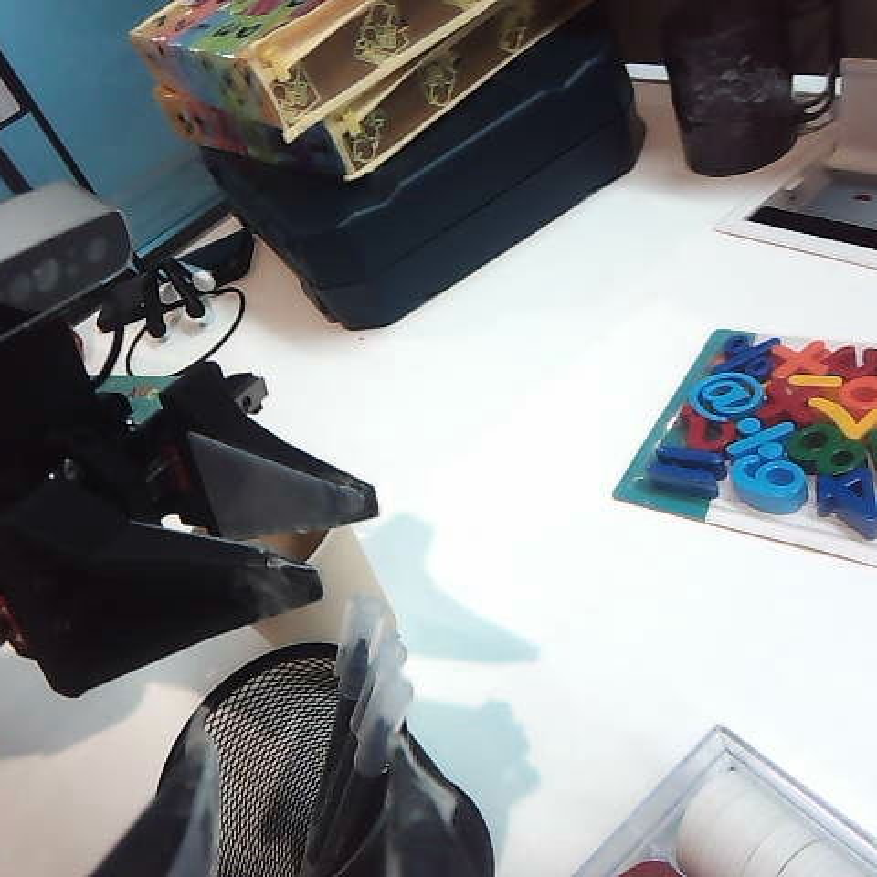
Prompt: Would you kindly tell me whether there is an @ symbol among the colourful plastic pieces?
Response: Yes, there is a blue @ symbol among them.

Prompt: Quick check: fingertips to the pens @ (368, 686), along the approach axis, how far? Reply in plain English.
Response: Estimated 11.0 cm.

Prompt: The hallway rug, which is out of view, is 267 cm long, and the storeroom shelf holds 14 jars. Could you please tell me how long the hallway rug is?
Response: 267 cm

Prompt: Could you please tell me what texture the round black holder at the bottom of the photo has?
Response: A wire mesh texture

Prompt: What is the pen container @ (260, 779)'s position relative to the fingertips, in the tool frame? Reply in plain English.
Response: 3.7 cm to the left, 18.9 cm down and 13.4 cm forward to get there.

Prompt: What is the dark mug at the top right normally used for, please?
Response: It is normally used for holding drinks.

